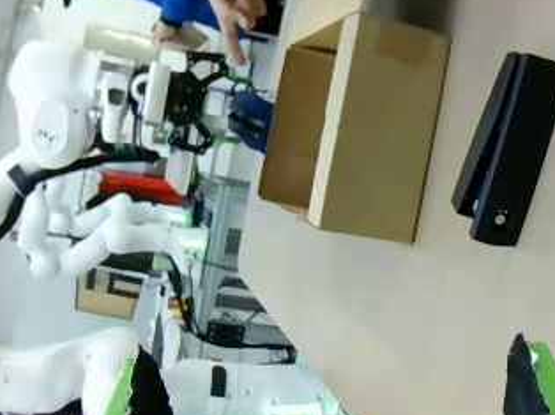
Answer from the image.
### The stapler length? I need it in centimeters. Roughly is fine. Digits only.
12

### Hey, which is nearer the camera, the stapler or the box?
stapler

